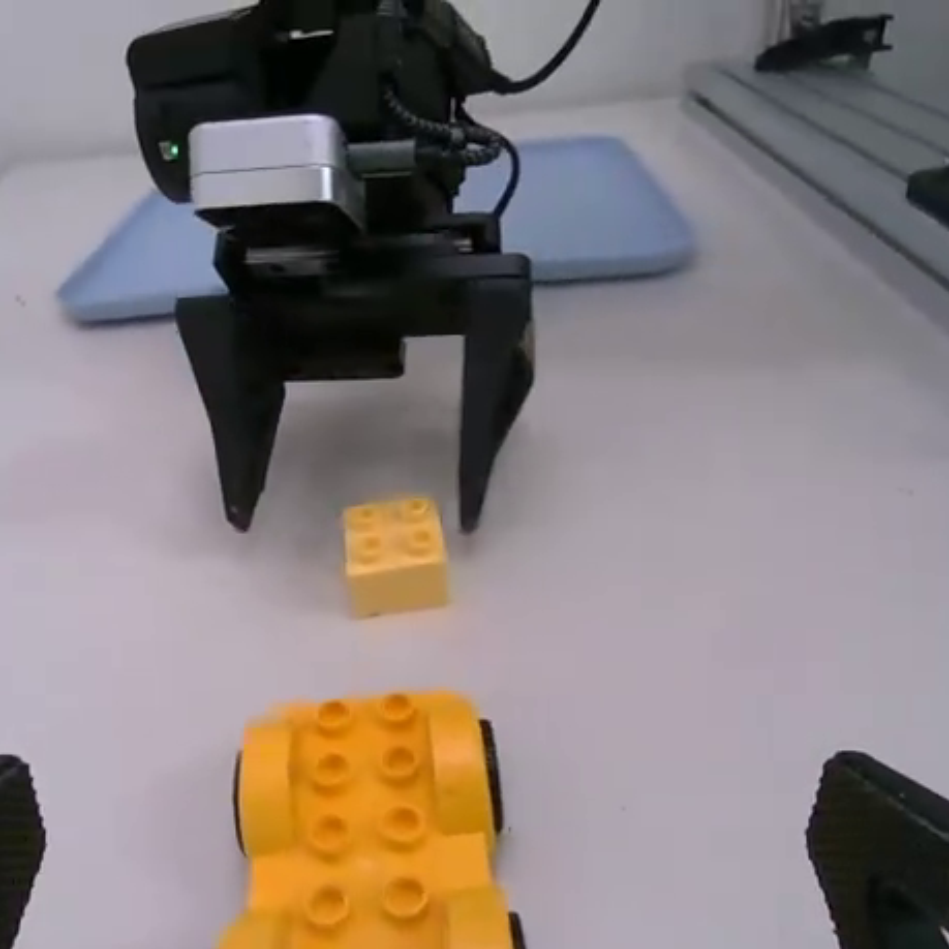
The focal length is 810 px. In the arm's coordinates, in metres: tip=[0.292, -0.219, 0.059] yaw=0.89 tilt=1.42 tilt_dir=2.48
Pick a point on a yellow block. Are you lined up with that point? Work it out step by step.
Yellow block: at (383, 900)
Going straight down, the gripper lands: below the image
Error right in the image ≈ -0.020 m
Error up in the image ≈ 0.029 m
Image right, in the arm's axes = (cos(yaw), sin(yaw)) = (cos(0.89), sin(0.89)) = (0.629, 0.777)
Image up, in the arm's axes = (-sin(yaw), cos(yaw)) = (-0.777, 0.629)
Move = error right × image right + error up × image up = -0.020 × (0.629, 0.777) + 0.029 × (-0.777, 0.629) = (-0.035, 0.003) m
New position = tip + move = (0.292, -0.219) + (-0.035, 0.003) = (0.257, -0.216) m
Length of the move = √((-0.035)² + 0.003²) = 0.035 m
Lined up (within 0.02 m)? 0.035 ≥ 0.02, so no
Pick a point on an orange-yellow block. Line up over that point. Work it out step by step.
Orange-yellow block: at (393, 538)
Going straight down, the gripper lands: below the image
Error right in the image ≈ -0.022 m
Error up in the image ≈ 0.149 m
Image right, in the arm's axes = (cos(yaw), sin(yaw)) = (cos(0.89), sin(0.89)) = (0.629, 0.777)
Image up, in the arm's axes = (-sin(yaw), cos(yaw)) = (-0.777, 0.629)
Move = error right × image right + error up × image up = -0.022 × (0.629, 0.777) + 0.149 × (-0.777, 0.629) = (-0.130, 0.077) m
New position = tip + move = (0.292, -0.219) + (-0.130, 0.077) = (0.162, -0.142) m
Length of the move = √((-0.130)² + 0.077²) = 0.151 m
Lined up already (within 0.02 m)? 0.151 ≥ 0.02, so no
